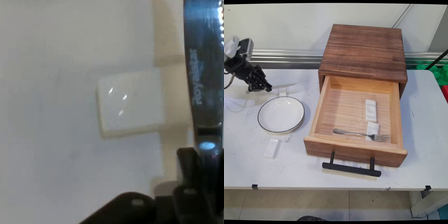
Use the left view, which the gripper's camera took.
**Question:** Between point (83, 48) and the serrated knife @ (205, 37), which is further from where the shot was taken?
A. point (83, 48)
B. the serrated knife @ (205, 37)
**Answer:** A

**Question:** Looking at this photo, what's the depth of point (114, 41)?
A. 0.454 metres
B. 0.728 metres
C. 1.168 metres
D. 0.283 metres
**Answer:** D

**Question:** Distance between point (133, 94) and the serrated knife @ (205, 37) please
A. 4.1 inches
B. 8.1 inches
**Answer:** A

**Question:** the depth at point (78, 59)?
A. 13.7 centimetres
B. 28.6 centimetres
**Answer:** B

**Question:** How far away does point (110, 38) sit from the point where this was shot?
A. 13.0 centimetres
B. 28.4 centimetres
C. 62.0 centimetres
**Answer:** B

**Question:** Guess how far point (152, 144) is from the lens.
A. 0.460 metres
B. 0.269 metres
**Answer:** B

